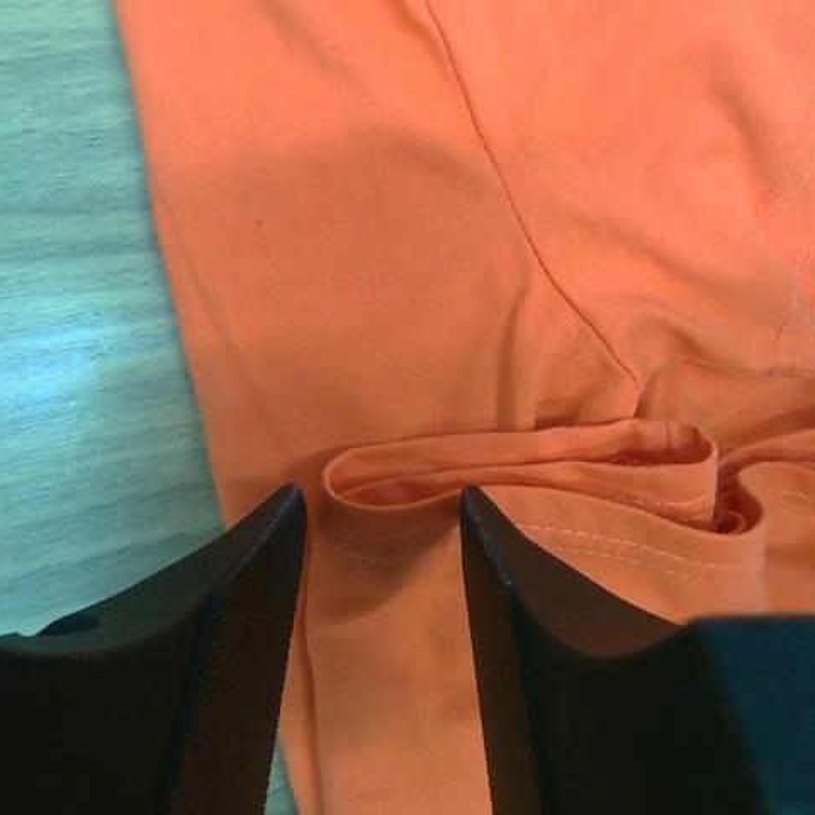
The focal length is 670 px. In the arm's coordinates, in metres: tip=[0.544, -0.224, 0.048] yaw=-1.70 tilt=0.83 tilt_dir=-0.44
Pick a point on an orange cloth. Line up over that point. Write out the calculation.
Orange cloth: at (535, 253)
Spot straight below the gripper: (369, 492)
Error right in the picture ~ 0.042 m
Error up in the picture ~ 0.056 m
Picture right, in the arm's axes = (cos(yaw), sin(yaw)) = (cos(-1.70), sin(-1.70)) = (-0.129, -0.992)
Picture up, in the arm's axes = (-sin(yaw), cos(yaw)) = (0.992, -0.129)
Move = error right * picture right + error up * picture up = 0.042 * (-0.129, -0.992) + 0.056 * (0.992, -0.129) = (0.050, -0.049) m
New position = tip + move = (0.544, -0.224) + (0.050, -0.049) = (0.594, -0.273) m
Distance to move = sqrt(0.050**2 + (-0.049)**2) = 0.070 m
Already lined up (within 0.02 m)? 0.070 >= 0.02, so no
